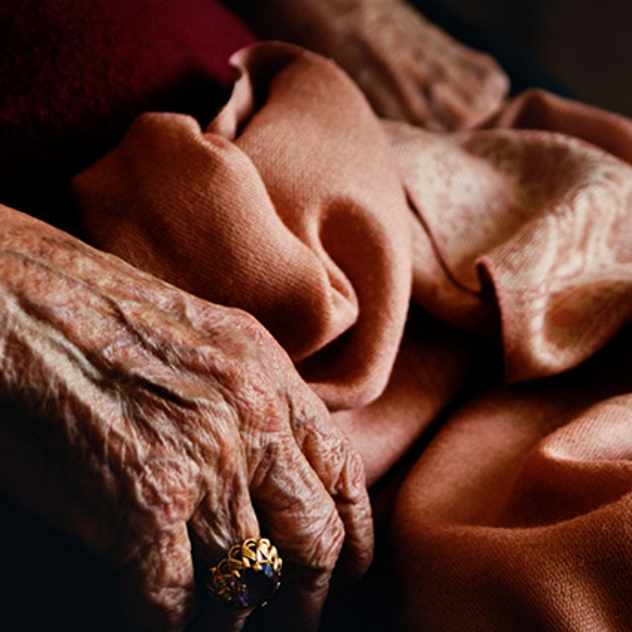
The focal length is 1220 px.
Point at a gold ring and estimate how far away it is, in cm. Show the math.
Pixel: (248, 574)
Endpoints: (219, 598), (276, 549)
Apparent span = √((276 - 219)² + (598 - 549)²) = 75 px
Actual span ≈ 1.8 cm
Depth = focal length · actual span / apparent span = 1220 · 1.8 / 75 = 29.3 cm
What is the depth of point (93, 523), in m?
0.28
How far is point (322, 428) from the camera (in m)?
0.31
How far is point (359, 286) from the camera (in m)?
0.35
